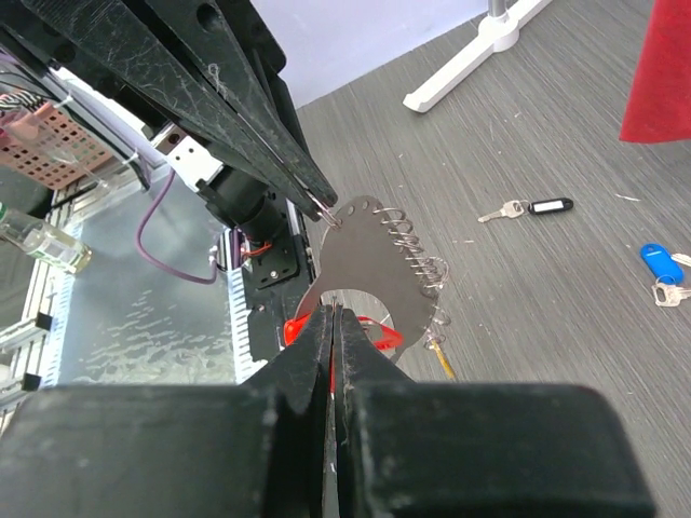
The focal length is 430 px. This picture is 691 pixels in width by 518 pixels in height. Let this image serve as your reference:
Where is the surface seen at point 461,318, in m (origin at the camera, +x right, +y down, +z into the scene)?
(0.136, 0.061, 0.472)

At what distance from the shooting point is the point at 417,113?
64.9 cm

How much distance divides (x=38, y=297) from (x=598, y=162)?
0.968m

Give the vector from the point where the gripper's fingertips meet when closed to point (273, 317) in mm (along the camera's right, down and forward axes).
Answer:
(-87, 55, 422)

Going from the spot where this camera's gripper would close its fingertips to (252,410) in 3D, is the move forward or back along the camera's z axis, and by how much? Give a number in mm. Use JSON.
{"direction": "back", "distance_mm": 115}

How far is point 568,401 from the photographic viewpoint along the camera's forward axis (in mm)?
34

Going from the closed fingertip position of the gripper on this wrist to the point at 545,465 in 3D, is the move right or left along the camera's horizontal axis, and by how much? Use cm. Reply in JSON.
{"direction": "right", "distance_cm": 1.7}

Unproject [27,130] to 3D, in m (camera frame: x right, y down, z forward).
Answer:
(-0.598, -0.256, 0.803)

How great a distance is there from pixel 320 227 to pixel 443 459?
593mm

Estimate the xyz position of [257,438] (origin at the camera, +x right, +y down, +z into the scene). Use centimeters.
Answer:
(-0.7, 1.5, 3.6)

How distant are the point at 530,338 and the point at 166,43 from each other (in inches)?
16.28

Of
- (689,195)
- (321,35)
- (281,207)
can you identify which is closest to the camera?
(689,195)

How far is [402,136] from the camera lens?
2.097 ft

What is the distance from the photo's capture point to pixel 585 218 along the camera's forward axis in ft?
1.541

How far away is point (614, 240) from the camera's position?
446 mm

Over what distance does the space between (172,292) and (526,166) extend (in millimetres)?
547

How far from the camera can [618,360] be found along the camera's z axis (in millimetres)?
394

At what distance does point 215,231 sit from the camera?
704 mm

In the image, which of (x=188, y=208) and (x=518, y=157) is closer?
(x=518, y=157)

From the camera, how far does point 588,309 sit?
424mm

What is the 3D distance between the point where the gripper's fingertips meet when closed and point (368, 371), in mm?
64

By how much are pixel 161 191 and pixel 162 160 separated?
0.093 metres

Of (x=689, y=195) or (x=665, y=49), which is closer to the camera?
(x=665, y=49)

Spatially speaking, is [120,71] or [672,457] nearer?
[120,71]

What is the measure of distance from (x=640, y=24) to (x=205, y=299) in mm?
716

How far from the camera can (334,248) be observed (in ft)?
0.600

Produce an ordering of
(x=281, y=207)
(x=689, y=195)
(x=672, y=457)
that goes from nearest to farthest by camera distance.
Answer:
(x=672, y=457)
(x=689, y=195)
(x=281, y=207)
